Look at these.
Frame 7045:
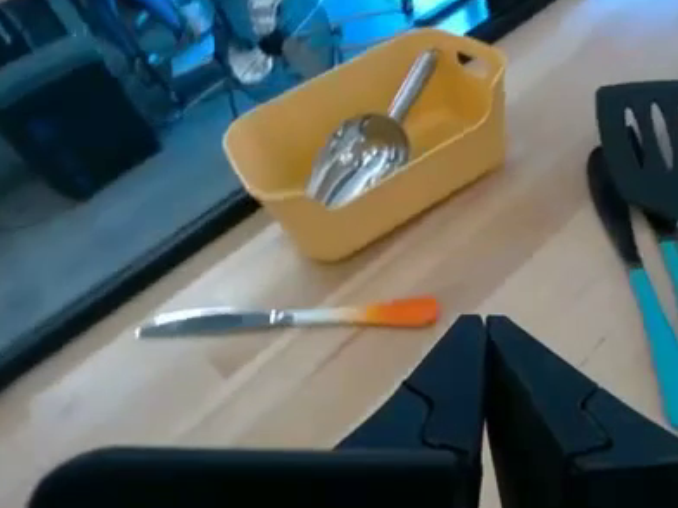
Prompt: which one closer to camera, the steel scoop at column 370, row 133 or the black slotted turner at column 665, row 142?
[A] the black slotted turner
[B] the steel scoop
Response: A

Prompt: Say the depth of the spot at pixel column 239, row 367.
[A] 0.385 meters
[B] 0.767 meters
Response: A

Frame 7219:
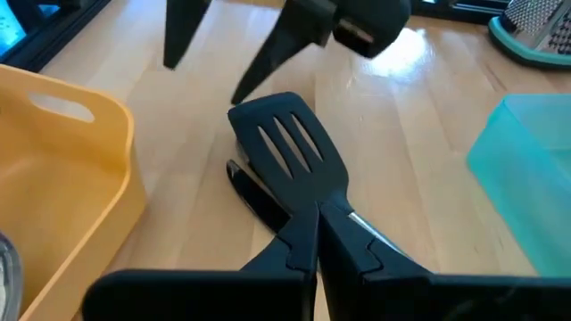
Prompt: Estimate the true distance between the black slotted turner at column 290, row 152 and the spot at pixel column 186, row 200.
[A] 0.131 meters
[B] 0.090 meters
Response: B

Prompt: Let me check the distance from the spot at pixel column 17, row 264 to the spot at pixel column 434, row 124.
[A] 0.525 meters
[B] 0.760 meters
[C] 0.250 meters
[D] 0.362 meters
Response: D

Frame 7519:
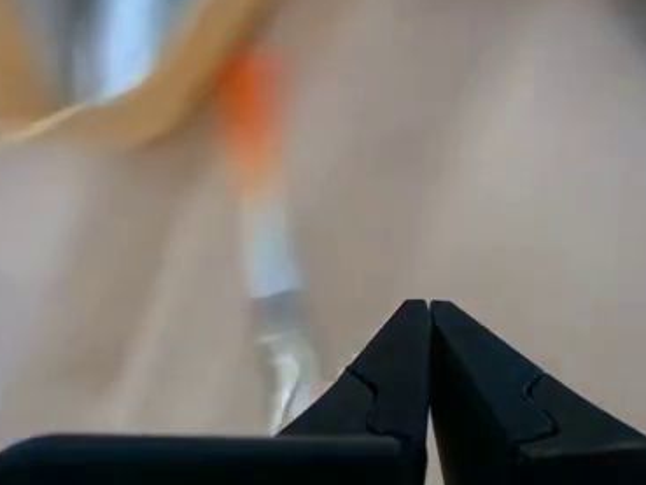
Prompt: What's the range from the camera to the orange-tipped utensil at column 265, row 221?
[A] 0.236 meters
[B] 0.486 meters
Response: A

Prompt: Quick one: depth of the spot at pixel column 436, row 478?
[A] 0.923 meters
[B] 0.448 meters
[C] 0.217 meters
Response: C

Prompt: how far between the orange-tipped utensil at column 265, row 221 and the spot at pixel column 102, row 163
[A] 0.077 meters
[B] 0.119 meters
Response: A

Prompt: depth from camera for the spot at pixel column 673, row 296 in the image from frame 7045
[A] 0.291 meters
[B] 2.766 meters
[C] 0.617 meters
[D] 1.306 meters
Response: A

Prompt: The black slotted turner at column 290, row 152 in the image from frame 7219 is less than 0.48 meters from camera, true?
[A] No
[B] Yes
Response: B

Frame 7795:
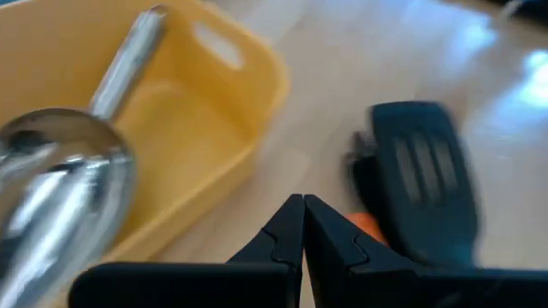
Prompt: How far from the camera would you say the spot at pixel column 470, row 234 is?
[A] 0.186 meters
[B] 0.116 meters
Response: A

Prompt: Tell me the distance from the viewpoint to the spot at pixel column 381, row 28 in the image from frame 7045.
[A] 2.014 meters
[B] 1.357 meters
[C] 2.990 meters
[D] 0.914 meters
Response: C

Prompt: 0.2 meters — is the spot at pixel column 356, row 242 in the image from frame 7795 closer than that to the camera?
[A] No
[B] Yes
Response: B

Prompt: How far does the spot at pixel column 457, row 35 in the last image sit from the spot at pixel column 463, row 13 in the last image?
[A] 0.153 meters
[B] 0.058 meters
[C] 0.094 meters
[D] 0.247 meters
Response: B

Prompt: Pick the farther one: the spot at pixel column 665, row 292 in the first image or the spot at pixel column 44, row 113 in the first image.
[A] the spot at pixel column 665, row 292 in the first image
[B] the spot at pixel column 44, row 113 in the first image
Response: B

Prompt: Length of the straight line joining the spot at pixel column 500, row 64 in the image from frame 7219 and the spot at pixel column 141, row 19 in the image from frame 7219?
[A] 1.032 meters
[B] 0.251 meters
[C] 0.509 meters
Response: C

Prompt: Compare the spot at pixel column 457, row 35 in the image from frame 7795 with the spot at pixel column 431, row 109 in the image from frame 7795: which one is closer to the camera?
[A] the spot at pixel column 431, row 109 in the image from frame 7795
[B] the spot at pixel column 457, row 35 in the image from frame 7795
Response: A

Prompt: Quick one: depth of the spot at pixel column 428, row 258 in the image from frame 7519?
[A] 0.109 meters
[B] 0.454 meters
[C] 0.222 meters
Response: C

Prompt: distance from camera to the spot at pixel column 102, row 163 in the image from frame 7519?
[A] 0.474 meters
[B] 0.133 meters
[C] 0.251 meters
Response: C

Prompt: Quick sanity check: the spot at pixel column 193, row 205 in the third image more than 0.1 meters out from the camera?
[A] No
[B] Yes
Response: B

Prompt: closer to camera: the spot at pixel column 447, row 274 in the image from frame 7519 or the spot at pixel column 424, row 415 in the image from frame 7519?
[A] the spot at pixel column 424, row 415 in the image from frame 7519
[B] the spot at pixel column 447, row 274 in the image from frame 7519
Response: A

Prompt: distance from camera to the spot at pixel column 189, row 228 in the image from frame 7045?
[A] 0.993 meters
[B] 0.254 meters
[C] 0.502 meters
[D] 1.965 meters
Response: C

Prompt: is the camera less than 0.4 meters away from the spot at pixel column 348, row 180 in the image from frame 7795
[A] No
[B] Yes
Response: B

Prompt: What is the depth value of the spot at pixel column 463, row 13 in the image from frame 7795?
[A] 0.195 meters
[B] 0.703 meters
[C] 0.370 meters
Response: C

